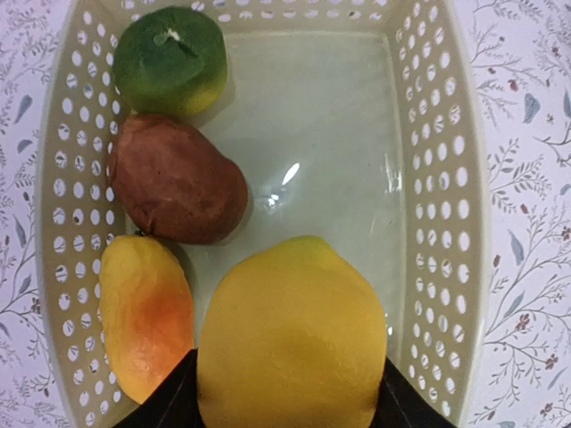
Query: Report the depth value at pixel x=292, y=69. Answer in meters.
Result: ~0.194 m
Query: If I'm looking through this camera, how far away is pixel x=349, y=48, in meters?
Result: ~0.193 m
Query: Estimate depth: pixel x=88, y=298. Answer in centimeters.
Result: ~14.6 cm
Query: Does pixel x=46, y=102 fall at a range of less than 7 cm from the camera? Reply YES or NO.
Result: NO
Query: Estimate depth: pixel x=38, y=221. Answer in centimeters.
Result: ~11.5 cm
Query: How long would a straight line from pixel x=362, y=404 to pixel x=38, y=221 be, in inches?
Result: ~6.0 in
